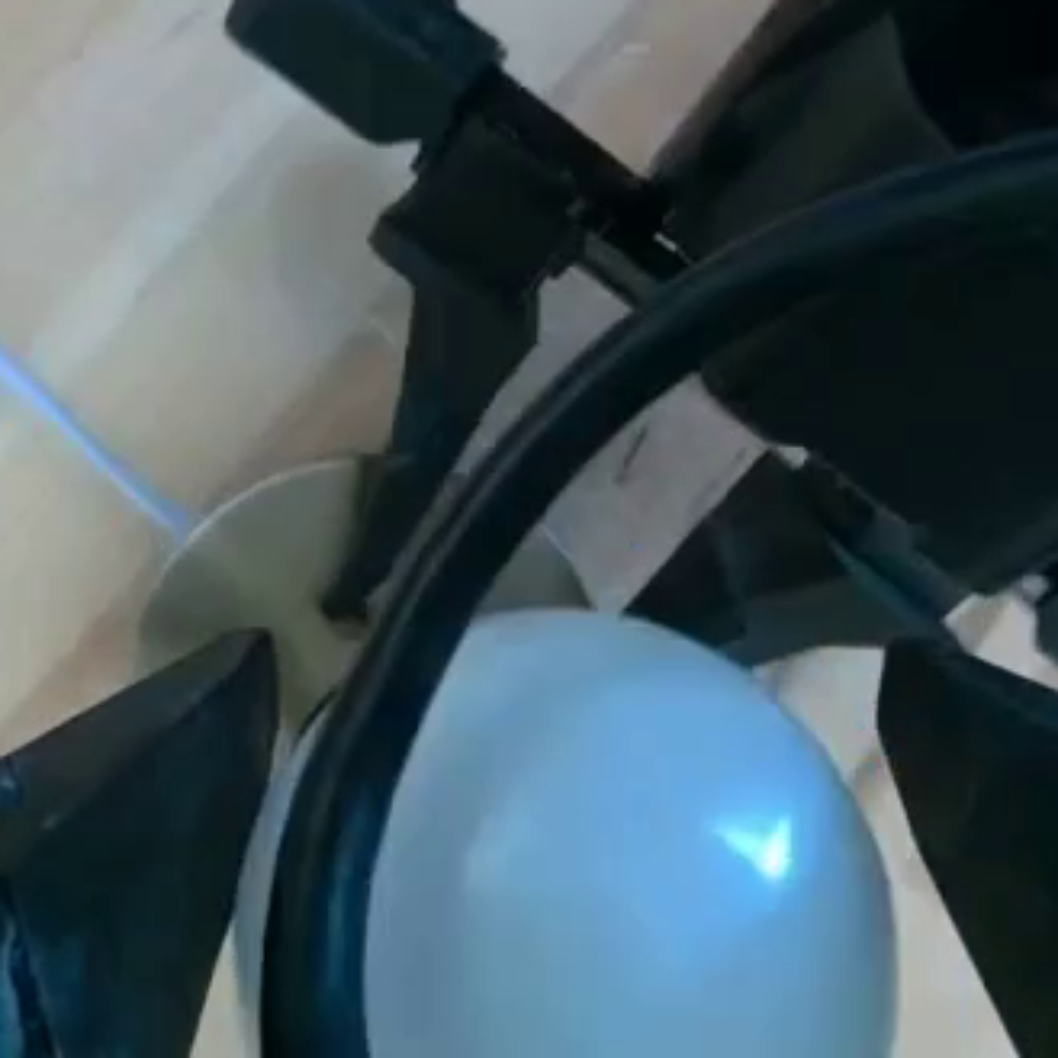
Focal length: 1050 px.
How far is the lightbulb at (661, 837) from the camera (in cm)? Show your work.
True size: about 4.1 cm
Edge pixels: (384, 837), (869, 837)
Size in pixels = 869 - 384 = 485 px
Distance = focal length * true size / size in pixels = 1050 * 4.1 / 485 = 8.9 cm
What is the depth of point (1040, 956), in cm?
7.9
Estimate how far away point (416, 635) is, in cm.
8.1
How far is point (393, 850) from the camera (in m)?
0.082
